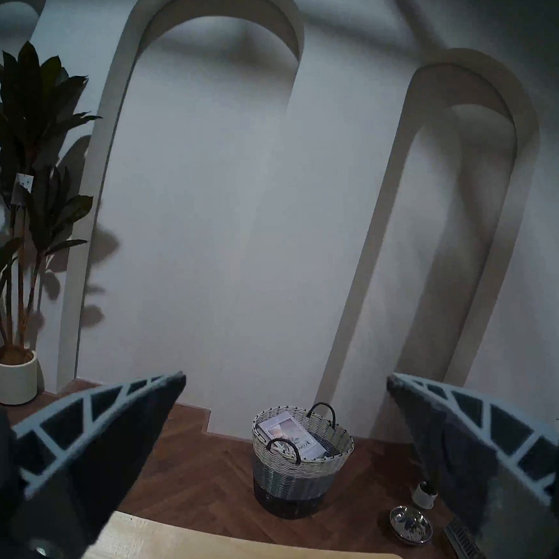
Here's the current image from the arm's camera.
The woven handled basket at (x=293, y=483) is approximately 35.8 centimetres in width.
